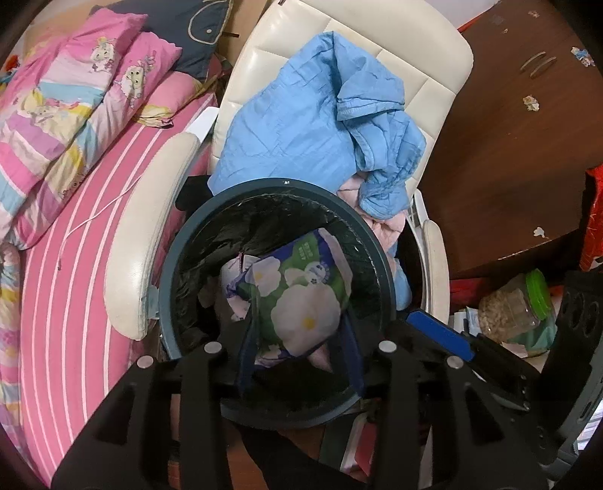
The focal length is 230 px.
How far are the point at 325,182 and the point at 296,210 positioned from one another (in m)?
0.076

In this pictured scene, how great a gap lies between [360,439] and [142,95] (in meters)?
1.290

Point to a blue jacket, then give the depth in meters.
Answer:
(320, 121), 0.292 meters

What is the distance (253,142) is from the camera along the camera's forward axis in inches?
11.74

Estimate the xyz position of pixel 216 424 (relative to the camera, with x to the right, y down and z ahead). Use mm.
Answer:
(-22, 47, 45)

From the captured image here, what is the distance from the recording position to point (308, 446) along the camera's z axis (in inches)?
29.31

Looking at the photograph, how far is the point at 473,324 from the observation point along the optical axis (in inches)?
16.06

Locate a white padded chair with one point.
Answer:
(414, 37)

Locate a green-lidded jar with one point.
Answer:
[520,305]

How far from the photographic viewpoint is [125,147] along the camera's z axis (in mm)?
453

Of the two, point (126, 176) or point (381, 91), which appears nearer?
point (381, 91)

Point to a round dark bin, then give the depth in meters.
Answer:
[377,250], 0.288 meters

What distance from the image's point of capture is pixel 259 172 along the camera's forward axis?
0.312m

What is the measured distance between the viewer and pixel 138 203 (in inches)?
10.18

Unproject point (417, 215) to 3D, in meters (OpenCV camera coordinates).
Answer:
(0.298, -0.076, 0.536)

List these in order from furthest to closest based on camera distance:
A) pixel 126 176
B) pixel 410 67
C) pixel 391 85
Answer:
pixel 126 176, pixel 410 67, pixel 391 85

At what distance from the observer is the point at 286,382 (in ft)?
0.884

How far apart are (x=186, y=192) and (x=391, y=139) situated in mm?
418

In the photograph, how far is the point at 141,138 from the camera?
47.7 cm

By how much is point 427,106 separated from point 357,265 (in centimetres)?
41.7

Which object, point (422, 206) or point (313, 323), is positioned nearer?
point (313, 323)
